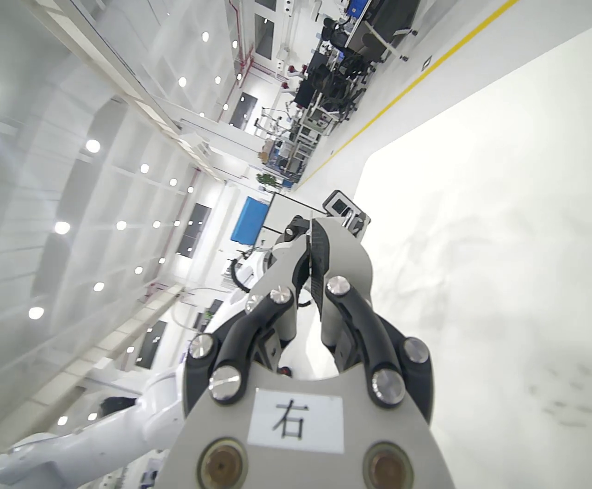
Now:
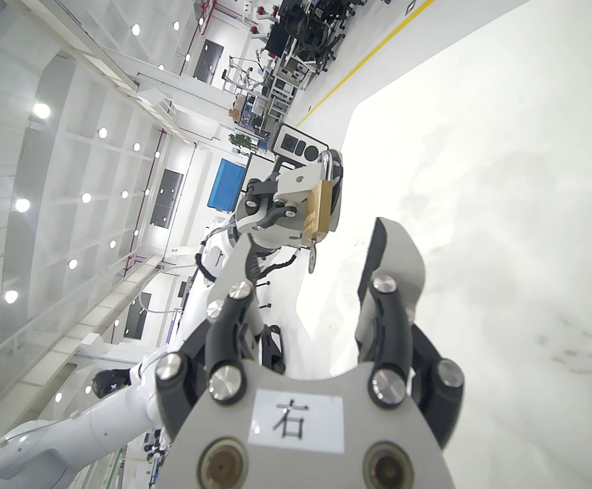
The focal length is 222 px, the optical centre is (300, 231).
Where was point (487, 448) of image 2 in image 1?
out of view
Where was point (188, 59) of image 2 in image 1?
[226, 108]
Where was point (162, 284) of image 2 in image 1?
[178, 313]
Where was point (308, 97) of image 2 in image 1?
[331, 143]
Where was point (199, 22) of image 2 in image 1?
[237, 77]
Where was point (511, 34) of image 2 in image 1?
[502, 95]
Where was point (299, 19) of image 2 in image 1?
[325, 76]
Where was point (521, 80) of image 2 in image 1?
[510, 136]
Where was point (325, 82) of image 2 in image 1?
[347, 129]
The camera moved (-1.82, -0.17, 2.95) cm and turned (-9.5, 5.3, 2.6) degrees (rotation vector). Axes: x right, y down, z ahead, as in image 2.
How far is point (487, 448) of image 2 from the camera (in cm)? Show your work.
Match in image 1: out of view, so can't triangulate
Depth ≈ 17.0 cm
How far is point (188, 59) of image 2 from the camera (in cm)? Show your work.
Match in image 1: (226, 108)
Lens distortion: too large to triangulate
Depth ≈ 544.5 cm
